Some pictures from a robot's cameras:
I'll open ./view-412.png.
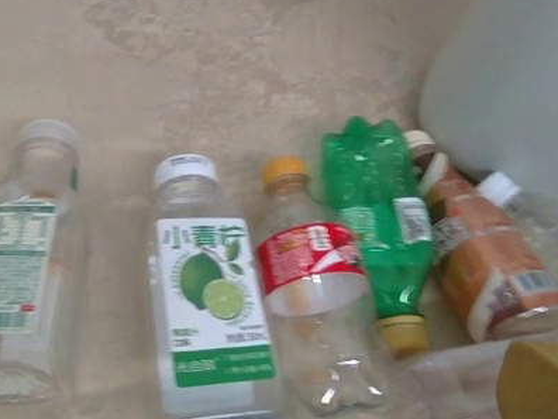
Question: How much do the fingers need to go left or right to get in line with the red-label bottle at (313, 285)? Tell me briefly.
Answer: Probably 2 in right.

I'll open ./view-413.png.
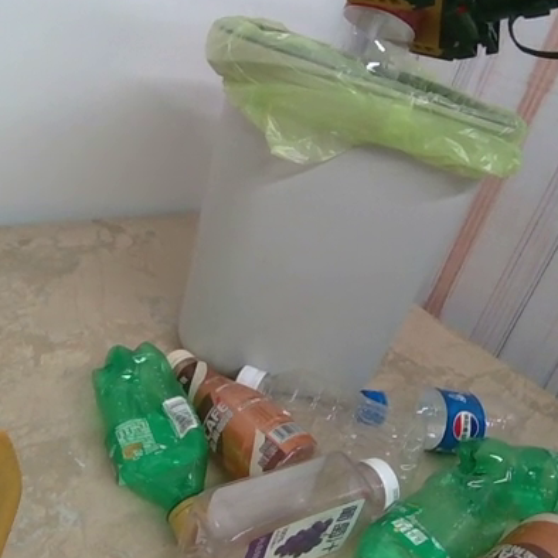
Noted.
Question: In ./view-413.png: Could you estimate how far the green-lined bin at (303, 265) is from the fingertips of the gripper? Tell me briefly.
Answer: Estimated at 14 in.

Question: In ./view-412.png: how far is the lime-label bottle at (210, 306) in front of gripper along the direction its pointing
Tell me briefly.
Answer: Looks like 6 in.

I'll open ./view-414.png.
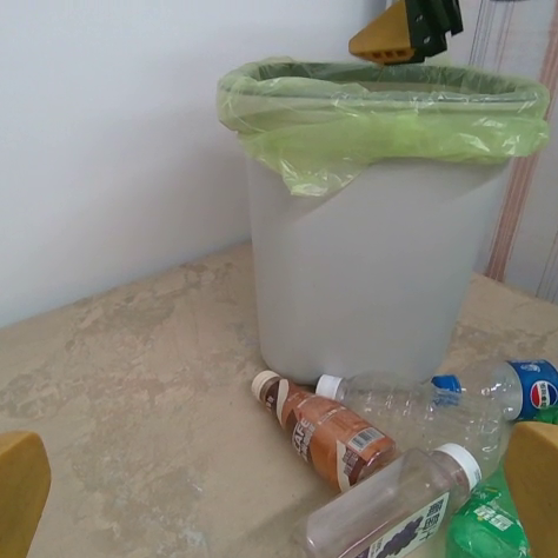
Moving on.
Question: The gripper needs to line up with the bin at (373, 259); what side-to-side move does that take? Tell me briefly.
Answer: 3 in right or so.

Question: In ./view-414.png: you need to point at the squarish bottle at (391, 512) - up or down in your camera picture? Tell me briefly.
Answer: I'd say down.

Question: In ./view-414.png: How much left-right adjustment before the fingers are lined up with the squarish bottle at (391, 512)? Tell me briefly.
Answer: I'd say 3 in right.

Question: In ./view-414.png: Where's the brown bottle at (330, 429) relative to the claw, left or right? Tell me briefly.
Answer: The answer is right.

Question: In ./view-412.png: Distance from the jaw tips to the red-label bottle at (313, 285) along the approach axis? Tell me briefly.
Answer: About 7 in.

